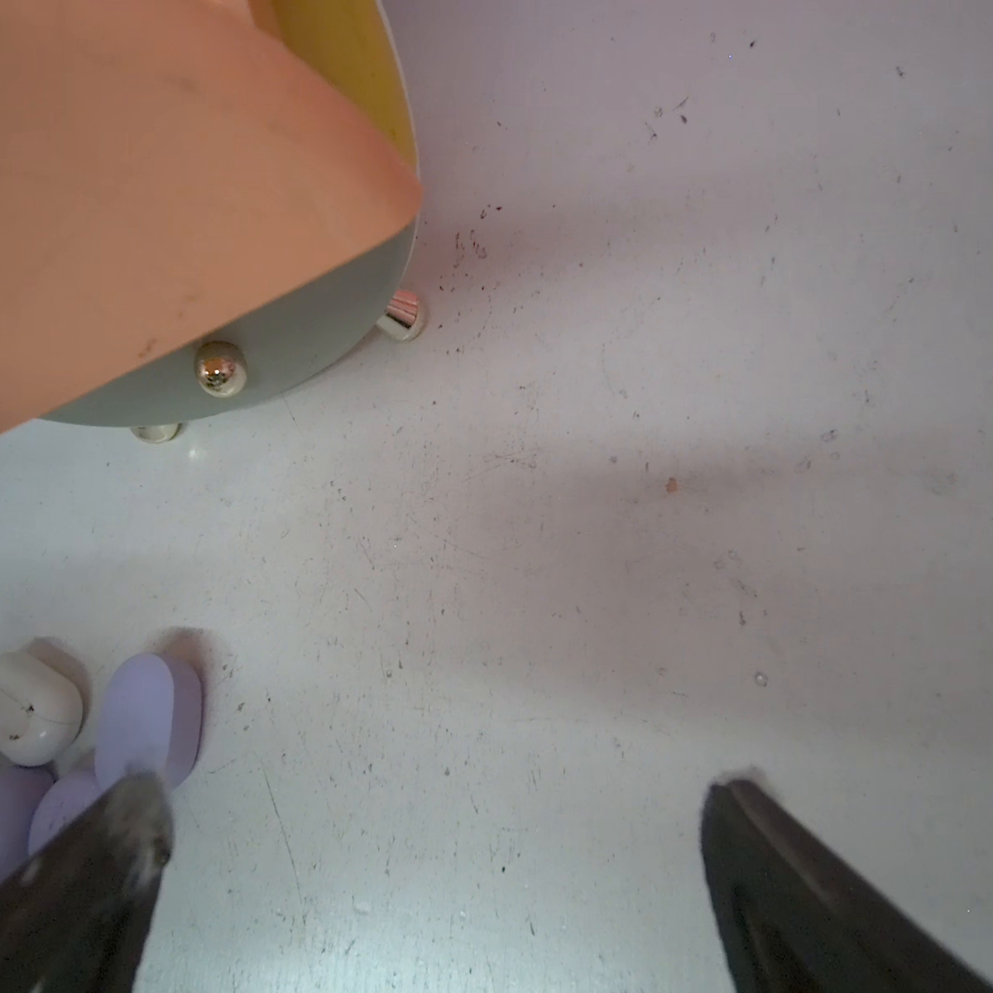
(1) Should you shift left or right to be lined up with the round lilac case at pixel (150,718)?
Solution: Left, no doubt.
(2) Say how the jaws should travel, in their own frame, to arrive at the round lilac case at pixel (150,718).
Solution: Go 135 mm to the left, 110 mm down and 120 mm forward.
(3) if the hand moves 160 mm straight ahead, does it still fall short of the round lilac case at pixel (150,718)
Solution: No.
